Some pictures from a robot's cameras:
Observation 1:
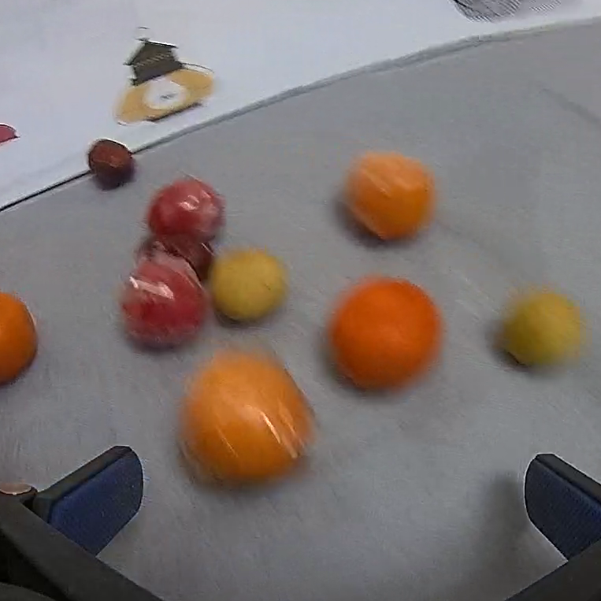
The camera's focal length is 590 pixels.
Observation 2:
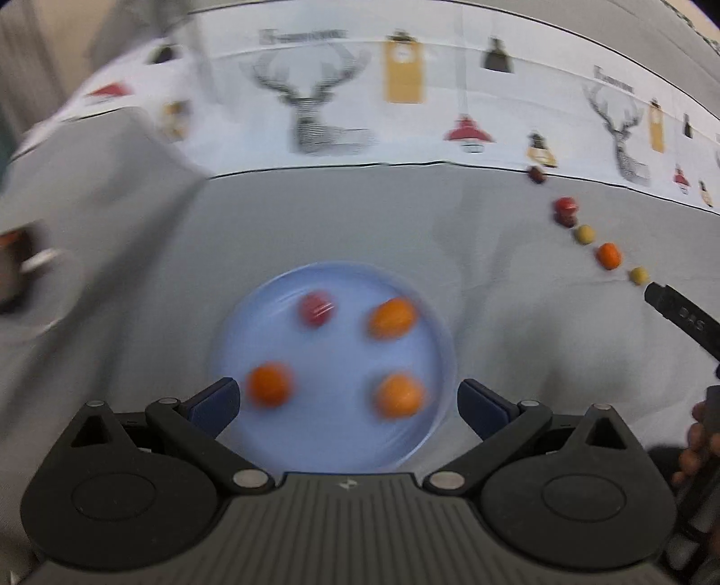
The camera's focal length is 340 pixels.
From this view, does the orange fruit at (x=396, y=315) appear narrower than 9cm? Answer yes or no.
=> yes
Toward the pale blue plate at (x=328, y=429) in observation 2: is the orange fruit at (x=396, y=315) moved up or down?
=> down
